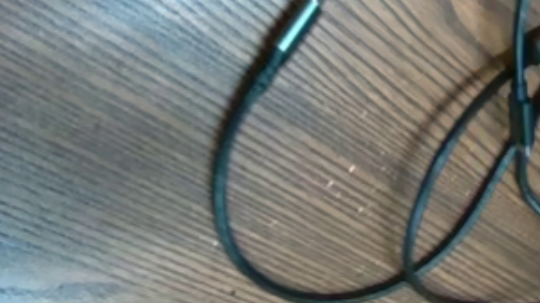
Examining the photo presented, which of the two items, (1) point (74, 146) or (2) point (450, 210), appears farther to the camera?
(2) point (450, 210)

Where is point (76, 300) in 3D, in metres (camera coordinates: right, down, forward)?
(-0.068, 0.053, 0.211)

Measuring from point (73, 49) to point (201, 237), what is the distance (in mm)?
81

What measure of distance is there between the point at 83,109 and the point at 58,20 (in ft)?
0.092

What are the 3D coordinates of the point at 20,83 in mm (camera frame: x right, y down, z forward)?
(-75, -20, 183)

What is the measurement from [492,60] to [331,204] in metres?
0.093

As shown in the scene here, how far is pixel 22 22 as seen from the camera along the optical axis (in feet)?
0.584

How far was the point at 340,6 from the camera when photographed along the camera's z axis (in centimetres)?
21.3

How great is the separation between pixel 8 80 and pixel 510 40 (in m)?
0.194

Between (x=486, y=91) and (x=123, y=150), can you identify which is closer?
(x=123, y=150)

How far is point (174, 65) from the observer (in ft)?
0.649

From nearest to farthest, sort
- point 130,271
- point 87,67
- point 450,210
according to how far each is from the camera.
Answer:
point 87,67 → point 130,271 → point 450,210

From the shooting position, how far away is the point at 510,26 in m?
0.243

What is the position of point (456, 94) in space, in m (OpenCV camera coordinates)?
(0.079, -0.024, 0.244)

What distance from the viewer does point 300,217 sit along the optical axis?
9.24 inches

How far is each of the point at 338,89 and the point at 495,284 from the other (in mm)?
144

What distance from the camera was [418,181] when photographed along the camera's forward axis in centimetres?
25.1

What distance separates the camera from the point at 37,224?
0.649 ft

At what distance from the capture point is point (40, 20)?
0.179 metres

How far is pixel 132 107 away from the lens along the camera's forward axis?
0.197 meters

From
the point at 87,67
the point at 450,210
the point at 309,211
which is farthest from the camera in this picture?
the point at 450,210

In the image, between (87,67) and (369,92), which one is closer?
(87,67)

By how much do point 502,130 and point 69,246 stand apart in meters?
0.187
